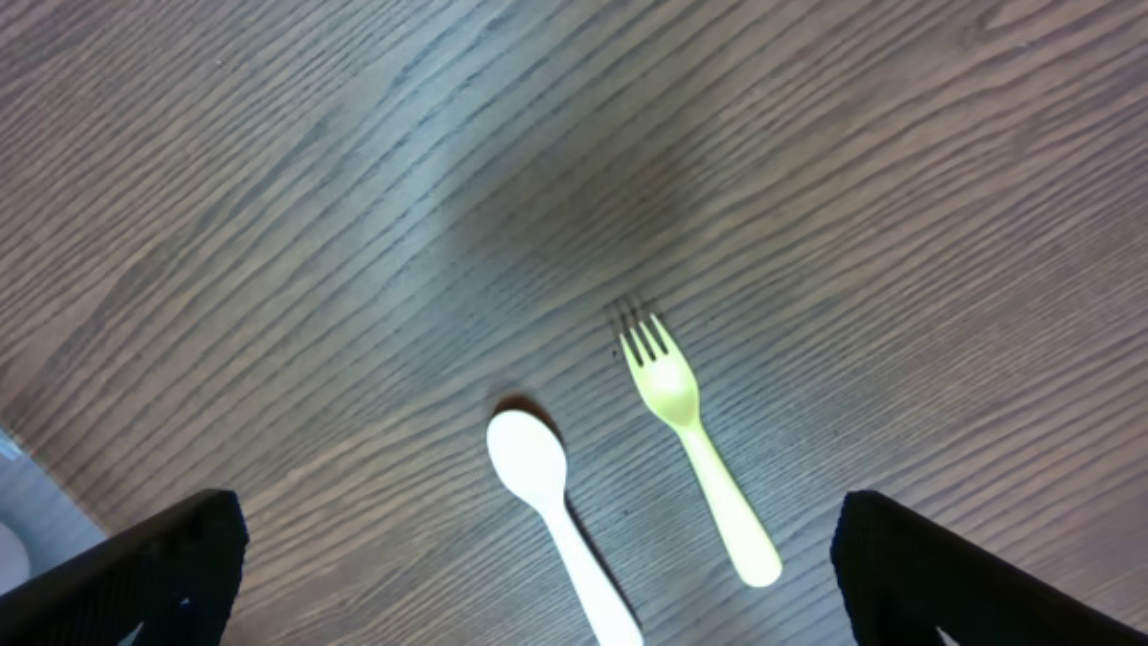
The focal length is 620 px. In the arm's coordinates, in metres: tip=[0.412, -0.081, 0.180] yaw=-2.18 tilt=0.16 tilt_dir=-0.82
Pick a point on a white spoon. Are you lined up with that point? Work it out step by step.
White spoon: pixel (524, 445)
Where the gripper would land: (517, 263)
Offset right in the picture ≈ 0.004 m
Offset up in the picture ≈ -0.086 m
Picture right, in the arm's axes = (cos(yaw), sin(yaw)) = (cos(-2.18), sin(-2.18)) = (-0.572, -0.820)
Picture up, in the arm's axes = (-sin(yaw), cos(yaw)) = (0.820, -0.572)
Move = offset right * picture right + offset up * picture up = 0.004 * (-0.572, -0.820) + (-0.086) * (0.820, -0.572) = (-0.073, 0.046) m
New position = tip + move = (0.412, -0.081) + (-0.073, 0.046) = (0.339, -0.035) m
Distance to move = sqrt((-0.073)^2 + 0.046^2) = 0.086 m
Lined up (within 0.02 m)? 0.086 >= 0.02, so no
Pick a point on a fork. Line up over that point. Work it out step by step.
Fork: pixel (660, 369)
Where the gripper would land: (517, 263)
Offset right in the picture ≈ 0.066 m
Offset up in the picture ≈ -0.047 m
Picture right, in the arm's axes = (cos(yaw), sin(yaw)) = (cos(-2.18), sin(-2.18)) = (-0.572, -0.820)
Picture up, in the arm's axes = (-sin(yaw), cos(yaw)) = (0.820, -0.572)
Move = offset right * picture right + offset up * picture up = 0.066 * (-0.572, -0.820) + (-0.047) * (0.820, -0.572) = (-0.076, -0.027) m
New position = tip + move = (0.412, -0.081) + (-0.076, -0.027) = (0.336, -0.108) m
Distance to move = sqrt((-0.076)^2 + (-0.027)^2) = 0.081 m
Lined up before moving (within 0.02 m)? 0.081 >= 0.02, so no
